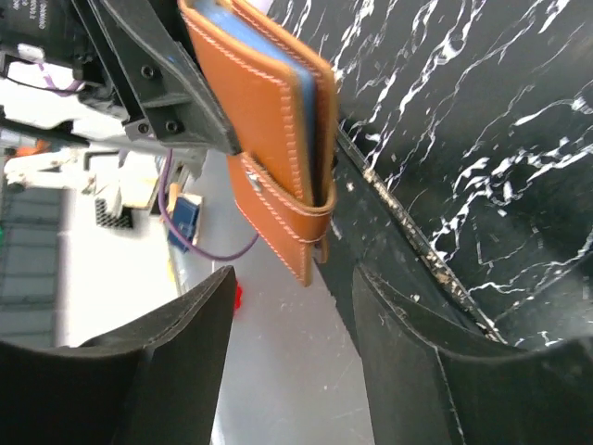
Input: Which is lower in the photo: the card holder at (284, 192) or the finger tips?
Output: The finger tips.
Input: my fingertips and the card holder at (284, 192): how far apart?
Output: Approximately 39 millimetres.
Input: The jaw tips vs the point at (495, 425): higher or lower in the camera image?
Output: Higher.
